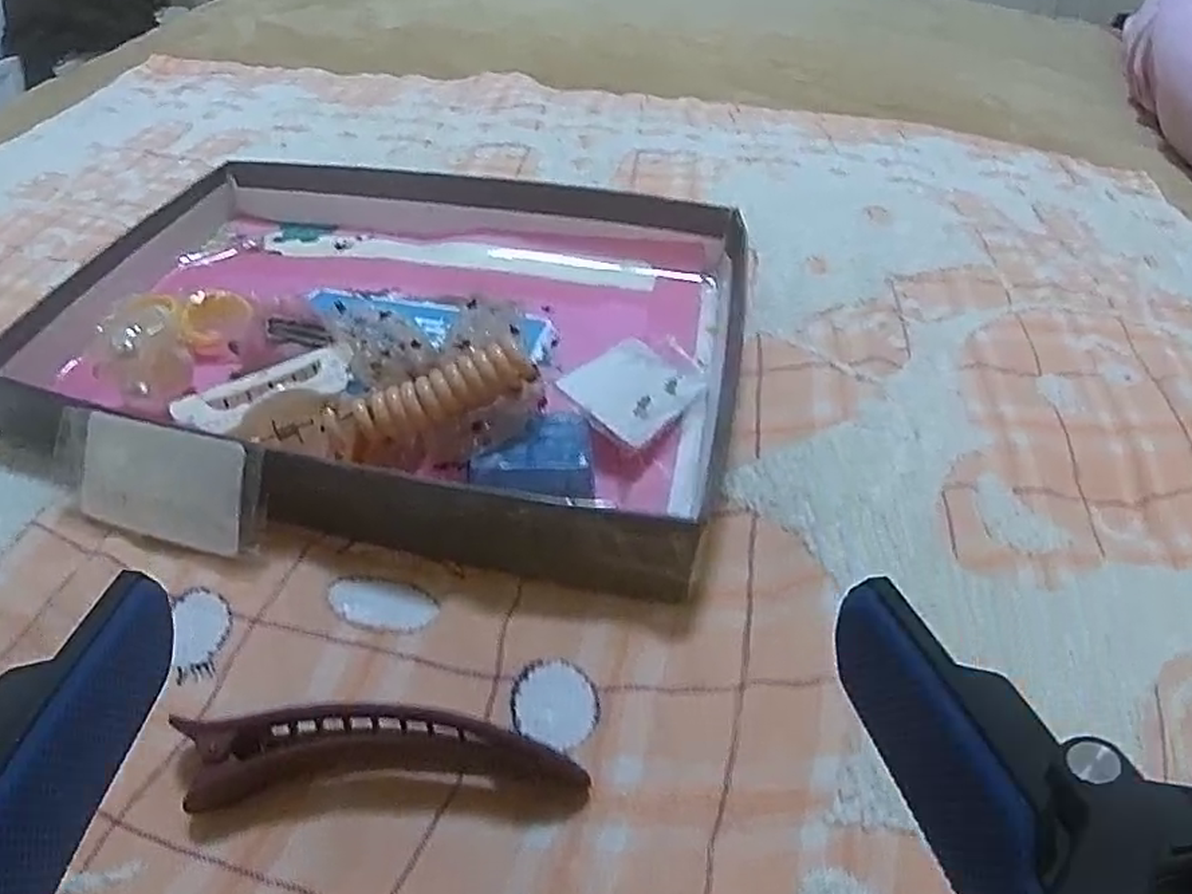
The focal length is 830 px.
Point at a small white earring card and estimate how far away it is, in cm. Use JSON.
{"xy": [634, 396], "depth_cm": 32.0}
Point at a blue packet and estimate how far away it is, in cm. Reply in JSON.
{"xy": [541, 463], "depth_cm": 27.3}
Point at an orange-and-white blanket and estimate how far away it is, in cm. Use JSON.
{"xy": [983, 550], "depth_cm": 25.3}
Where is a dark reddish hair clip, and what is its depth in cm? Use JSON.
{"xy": [380, 751], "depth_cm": 19.4}
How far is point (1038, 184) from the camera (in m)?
0.548
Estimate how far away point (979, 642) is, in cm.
22.0
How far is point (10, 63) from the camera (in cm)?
146.8
